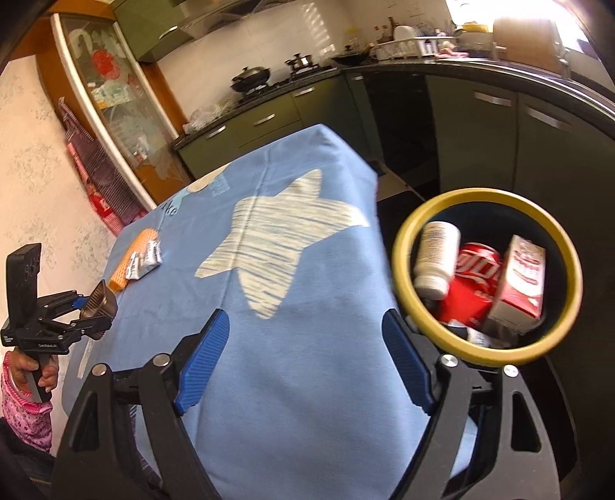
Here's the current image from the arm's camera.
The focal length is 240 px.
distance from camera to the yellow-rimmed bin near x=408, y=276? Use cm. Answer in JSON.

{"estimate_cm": 21.7}

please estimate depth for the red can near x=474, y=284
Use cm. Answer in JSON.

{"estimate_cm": 21.7}

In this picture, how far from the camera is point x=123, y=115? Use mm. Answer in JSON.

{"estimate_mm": 877}

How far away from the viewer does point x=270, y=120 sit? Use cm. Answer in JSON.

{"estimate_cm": 138.4}

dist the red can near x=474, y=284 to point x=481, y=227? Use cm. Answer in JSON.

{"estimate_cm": 9.9}

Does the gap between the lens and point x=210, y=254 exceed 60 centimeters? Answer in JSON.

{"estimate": false}

